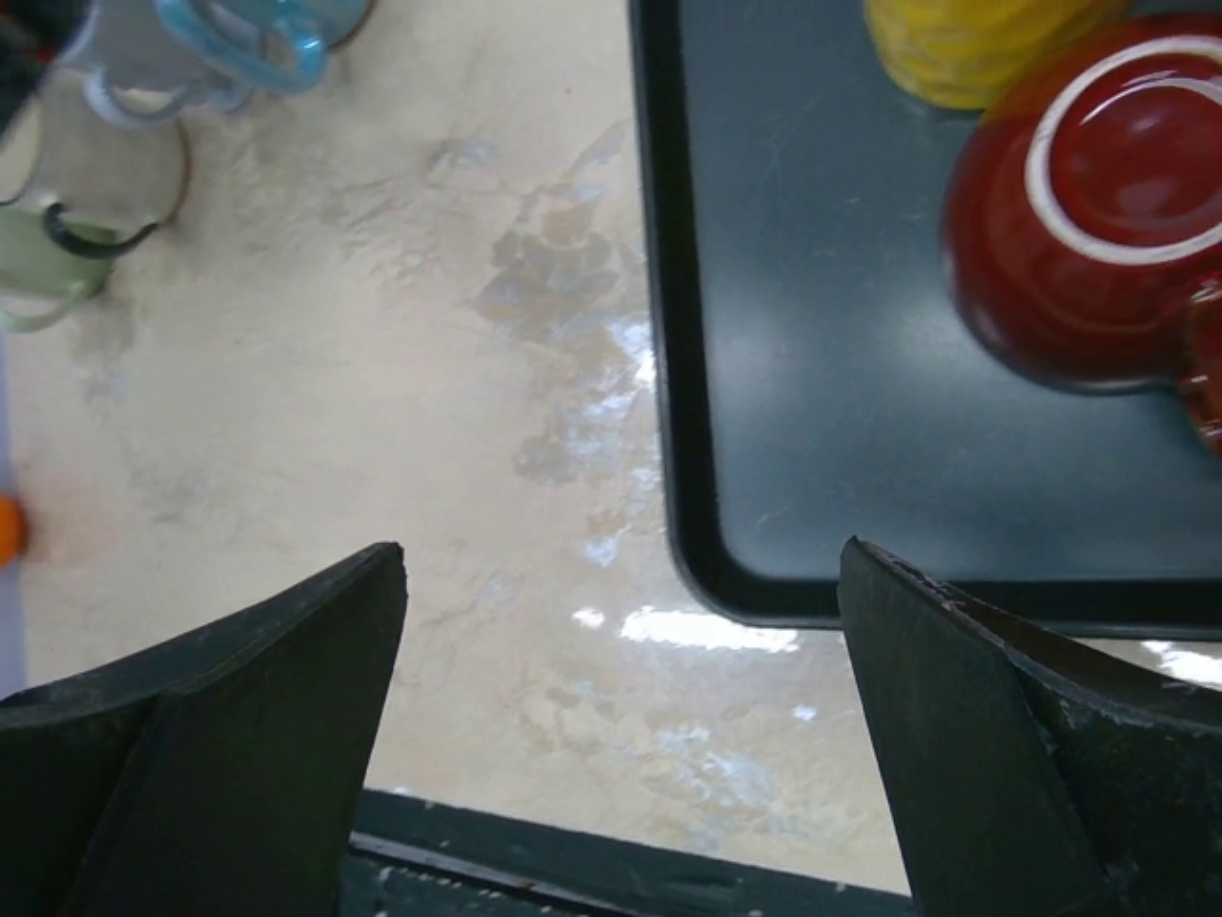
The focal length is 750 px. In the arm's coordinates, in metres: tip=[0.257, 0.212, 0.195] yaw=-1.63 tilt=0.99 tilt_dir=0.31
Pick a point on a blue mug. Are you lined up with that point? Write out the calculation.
Blue mug: at (214, 42)
Where the gripper would land if lowered vertically: (837, 522)
Offset right in the picture ≈ -0.255 m
Offset up in the picture ≈ 0.220 m
Picture right, in the arm's axes = (cos(yaw), sin(yaw)) = (cos(-1.63), sin(-1.63)) = (-0.059, -0.998)
Picture up, in the arm's axes = (-sin(yaw), cos(yaw)) = (0.998, -0.059)
Move = offset right · picture right + offset up · picture up = -0.255 · (-0.059, -0.998) + 0.220 · (0.998, -0.059) = (0.235, 0.242) m
New position = tip + move = (0.257, 0.212) + (0.235, 0.242) = (0.492, 0.454) m
Distance to move = √(0.235² + 0.242²) = 0.337 m
Lined up (within 0.02 m)? 0.337 ≥ 0.02, so no
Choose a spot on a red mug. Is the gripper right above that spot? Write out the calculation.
Red mug: at (1083, 199)
Where the gripper would land if lowered vertically: (837, 522)
Offset right in the picture ≈ 0.085 m
Offset up in the picture ≈ 0.089 m
Picture right, in the arm's axes = (cos(yaw), sin(yaw)) = (cos(-1.63), sin(-1.63)) = (-0.059, -0.998)
Picture up, in the arm's axes = (-sin(yaw), cos(yaw)) = (0.998, -0.059)
Move = offset right · picture right + offset up · picture up = 0.085 · (-0.059, -0.998) + 0.089 · (0.998, -0.059) = (0.084, -0.090) m
New position = tip + move = (0.257, 0.212) + (0.084, -0.090) = (0.341, 0.122) m
Distance to move = √(0.084² + (-0.090)²) = 0.123 m
Lined up (within 0.02 m)? 0.123 ≥ 0.02, so no
